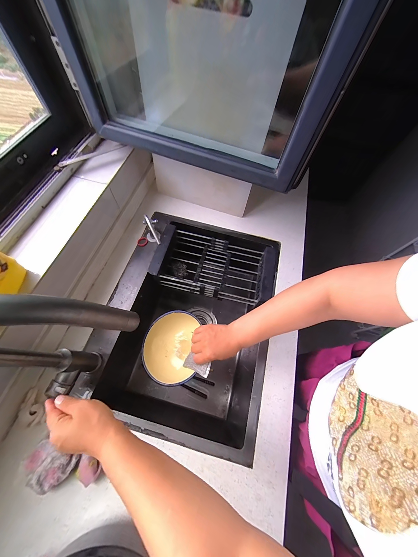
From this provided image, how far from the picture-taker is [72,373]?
0.41 metres

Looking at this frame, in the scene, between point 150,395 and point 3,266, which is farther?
point 150,395

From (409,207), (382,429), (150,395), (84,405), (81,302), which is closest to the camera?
(81,302)

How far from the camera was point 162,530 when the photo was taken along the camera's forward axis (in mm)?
214

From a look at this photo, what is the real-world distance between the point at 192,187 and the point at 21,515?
87.8cm

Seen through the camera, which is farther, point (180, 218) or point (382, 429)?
point (180, 218)

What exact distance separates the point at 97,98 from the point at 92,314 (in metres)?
0.60

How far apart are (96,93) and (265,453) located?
92.1 centimetres

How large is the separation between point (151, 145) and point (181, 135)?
84 millimetres

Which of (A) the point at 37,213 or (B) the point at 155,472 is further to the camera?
(A) the point at 37,213

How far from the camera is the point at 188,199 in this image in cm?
73.2

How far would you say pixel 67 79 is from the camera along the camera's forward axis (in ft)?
1.69

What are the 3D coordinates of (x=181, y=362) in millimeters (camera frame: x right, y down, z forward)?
(-72, 221, 526)

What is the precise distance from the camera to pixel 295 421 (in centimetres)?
70.8

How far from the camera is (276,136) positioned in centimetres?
87.7

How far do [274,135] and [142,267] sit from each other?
816mm

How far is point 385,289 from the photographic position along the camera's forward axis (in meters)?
0.28

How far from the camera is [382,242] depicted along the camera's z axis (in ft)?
5.44

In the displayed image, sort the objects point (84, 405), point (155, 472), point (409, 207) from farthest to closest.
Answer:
point (409, 207)
point (84, 405)
point (155, 472)

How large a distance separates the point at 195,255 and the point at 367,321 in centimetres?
54.3

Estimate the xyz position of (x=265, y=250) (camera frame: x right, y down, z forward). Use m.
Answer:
(0.193, -0.094, 0.678)

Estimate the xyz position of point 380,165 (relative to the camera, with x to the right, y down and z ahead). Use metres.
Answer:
(1.110, -0.732, 1.295)

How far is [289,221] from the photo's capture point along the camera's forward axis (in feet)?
2.43
